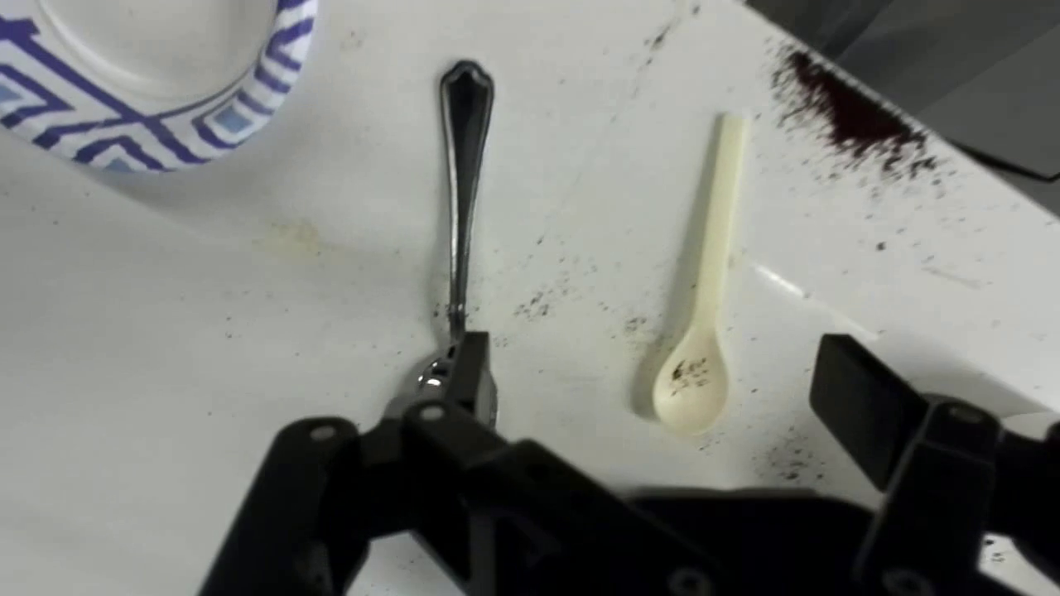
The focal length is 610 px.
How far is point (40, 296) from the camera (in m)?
0.29
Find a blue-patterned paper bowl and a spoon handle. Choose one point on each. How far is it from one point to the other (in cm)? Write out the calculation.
Blue-patterned paper bowl: pixel (116, 129), depth ≈ 23.0 cm
Spoon handle: pixel (465, 81), depth ≈ 24.5 cm
Offset in the image plane ≈ 13.2 cm
Depth offset = 24.5 − 23.0 = 1.5 cm
Total distance = √(offset in the image plane² + depth offset²) = √(13.2² + 1.5²) = 13.3 cm
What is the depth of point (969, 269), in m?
0.27
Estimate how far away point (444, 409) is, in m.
0.12
